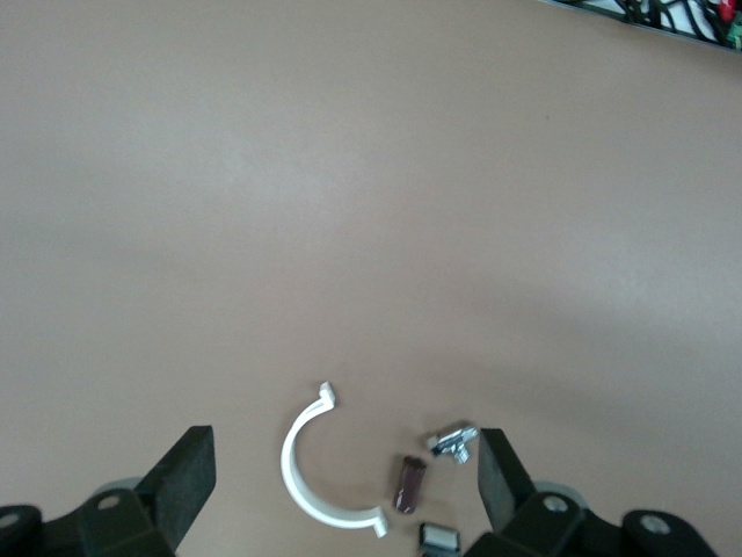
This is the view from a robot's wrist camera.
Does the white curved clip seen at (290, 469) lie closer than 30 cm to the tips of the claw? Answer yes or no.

No

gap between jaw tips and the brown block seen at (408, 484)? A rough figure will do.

Around 16 in to the brown block seen at (408, 484).

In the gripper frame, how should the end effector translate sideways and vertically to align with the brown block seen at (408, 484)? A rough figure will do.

In the gripper frame, pointing the fingers straight at the brown block seen at (408, 484) calls for a shift of 2 in to the right and 8 in down.

